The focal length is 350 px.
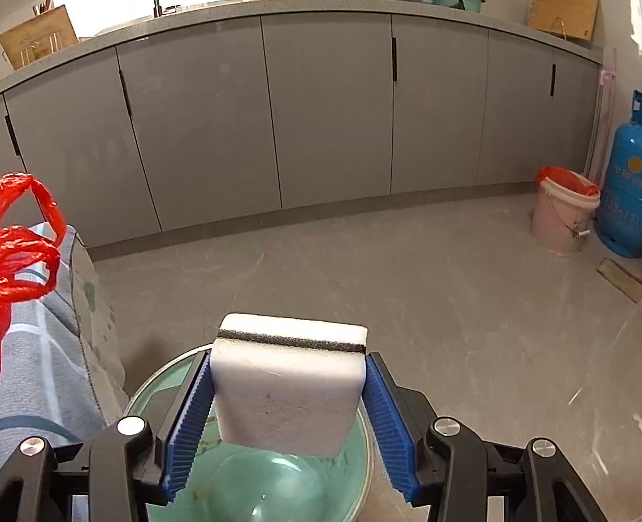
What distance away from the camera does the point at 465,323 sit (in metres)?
0.860

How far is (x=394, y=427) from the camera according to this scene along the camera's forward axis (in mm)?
79

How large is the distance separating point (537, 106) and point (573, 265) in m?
0.681

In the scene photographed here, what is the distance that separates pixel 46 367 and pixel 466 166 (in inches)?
55.70

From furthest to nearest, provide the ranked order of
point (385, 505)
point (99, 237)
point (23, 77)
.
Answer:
1. point (99, 237)
2. point (23, 77)
3. point (385, 505)

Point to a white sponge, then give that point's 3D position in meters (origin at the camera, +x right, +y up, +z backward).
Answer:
[287,383], at (-0.010, -0.039, -0.107)

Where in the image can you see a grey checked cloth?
(24,355)

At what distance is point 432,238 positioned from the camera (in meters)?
1.168

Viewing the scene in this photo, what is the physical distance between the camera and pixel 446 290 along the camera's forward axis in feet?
3.148

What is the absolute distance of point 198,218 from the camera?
1126 millimetres

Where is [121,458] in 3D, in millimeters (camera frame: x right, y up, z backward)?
(-42, -42, -57)

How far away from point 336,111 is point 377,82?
0.169 meters

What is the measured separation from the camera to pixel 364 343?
0.118 meters

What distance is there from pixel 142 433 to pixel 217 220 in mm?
1143

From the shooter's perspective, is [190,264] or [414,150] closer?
[190,264]

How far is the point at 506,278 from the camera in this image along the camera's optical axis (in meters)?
0.993

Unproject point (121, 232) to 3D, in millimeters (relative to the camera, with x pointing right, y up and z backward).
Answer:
(-688, 104, -1067)

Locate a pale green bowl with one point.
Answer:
[341,513]

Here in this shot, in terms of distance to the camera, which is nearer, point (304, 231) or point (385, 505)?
point (385, 505)

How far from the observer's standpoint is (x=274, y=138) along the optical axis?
3.406 ft
